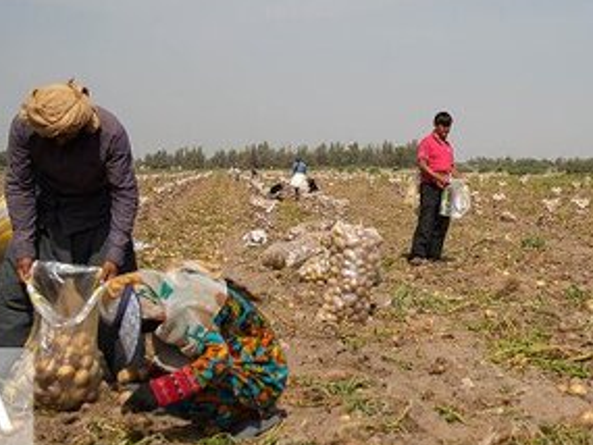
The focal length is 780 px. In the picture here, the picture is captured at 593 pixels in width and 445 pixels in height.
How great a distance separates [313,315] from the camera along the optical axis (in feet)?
27.5

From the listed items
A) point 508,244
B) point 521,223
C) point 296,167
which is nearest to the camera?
point 508,244

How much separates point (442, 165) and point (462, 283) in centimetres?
176

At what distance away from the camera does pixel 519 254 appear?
1309 centimetres

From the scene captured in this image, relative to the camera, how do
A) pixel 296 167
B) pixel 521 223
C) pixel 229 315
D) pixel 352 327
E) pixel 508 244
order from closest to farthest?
pixel 229 315 < pixel 352 327 < pixel 508 244 < pixel 521 223 < pixel 296 167

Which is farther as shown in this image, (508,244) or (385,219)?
(385,219)

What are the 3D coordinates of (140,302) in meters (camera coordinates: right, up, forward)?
(-1.00, -0.53, 5.61)

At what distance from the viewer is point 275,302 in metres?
9.05

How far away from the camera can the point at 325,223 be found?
48.7 ft

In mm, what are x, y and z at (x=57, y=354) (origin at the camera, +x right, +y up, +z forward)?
(-1441, -813, 5384)

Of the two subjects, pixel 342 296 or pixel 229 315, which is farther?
pixel 342 296

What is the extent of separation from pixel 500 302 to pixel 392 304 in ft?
4.03

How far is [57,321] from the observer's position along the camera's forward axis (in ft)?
17.4

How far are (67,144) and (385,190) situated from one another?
1257 inches

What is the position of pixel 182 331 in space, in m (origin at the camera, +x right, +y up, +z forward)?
(-0.65, -0.65, 4.98)

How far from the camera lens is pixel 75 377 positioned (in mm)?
5465

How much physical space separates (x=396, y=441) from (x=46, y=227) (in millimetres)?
2741

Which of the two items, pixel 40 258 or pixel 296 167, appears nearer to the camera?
pixel 40 258

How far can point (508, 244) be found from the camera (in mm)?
14582

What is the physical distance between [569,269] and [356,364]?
6161 millimetres

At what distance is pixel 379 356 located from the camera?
6.67 metres

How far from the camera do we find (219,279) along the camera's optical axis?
16.8 ft

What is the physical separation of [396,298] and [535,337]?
2219mm
